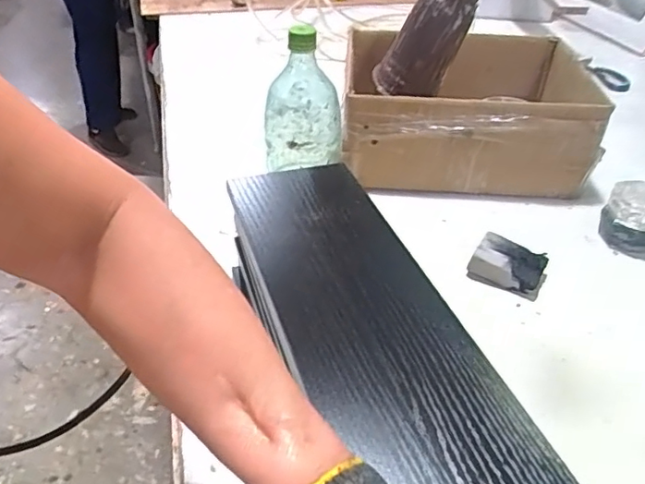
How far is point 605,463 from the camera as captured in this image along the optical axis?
21.30 inches

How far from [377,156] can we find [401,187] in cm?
5.4

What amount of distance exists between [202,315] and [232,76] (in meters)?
1.29

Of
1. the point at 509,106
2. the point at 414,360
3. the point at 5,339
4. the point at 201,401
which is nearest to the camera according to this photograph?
the point at 201,401

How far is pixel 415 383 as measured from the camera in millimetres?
346

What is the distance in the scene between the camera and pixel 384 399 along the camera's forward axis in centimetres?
33.9

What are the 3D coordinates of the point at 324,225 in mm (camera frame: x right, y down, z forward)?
(2, -14, 482)

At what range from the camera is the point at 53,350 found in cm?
172.5

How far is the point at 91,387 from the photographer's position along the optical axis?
1.58m

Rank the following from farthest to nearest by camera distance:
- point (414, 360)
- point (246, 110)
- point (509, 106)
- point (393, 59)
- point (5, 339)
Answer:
point (5, 339) → point (246, 110) → point (393, 59) → point (509, 106) → point (414, 360)

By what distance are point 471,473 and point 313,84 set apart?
47.8 centimetres

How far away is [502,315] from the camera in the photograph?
0.58 meters

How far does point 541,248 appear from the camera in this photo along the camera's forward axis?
654 millimetres

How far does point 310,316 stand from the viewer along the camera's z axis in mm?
400

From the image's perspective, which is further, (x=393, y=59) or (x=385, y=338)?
(x=393, y=59)

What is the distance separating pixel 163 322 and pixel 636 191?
57.5 centimetres

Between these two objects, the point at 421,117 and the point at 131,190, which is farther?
the point at 421,117

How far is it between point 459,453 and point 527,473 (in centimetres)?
3.6

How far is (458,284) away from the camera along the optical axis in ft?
2.00

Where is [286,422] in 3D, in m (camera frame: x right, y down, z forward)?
(-0.017, 0.084, 0.261)

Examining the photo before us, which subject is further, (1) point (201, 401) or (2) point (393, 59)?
(2) point (393, 59)

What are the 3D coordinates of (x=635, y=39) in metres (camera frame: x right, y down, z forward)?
(0.697, -0.452, 1.251)

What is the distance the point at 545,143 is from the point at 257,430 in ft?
1.83
